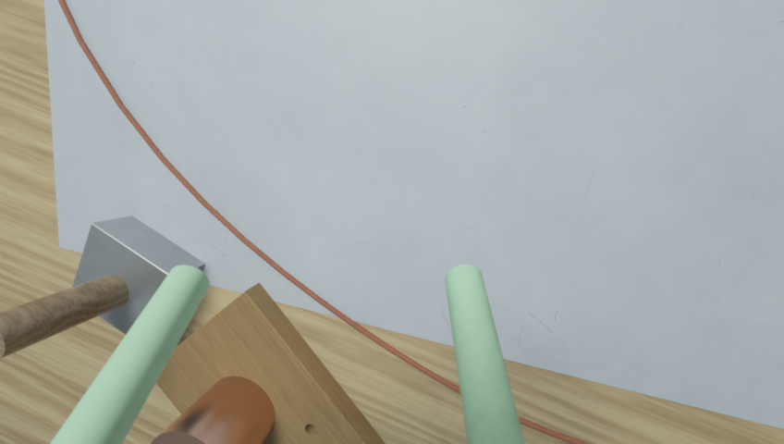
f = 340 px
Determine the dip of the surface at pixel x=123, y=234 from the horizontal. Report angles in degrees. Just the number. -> 90
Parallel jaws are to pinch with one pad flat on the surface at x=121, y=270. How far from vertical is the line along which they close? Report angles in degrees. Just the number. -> 0
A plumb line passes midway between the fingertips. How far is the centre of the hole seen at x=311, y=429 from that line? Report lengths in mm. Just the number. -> 161
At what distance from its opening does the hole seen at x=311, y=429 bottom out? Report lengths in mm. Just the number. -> 6
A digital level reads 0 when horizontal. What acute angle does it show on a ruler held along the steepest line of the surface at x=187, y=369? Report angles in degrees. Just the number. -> 0
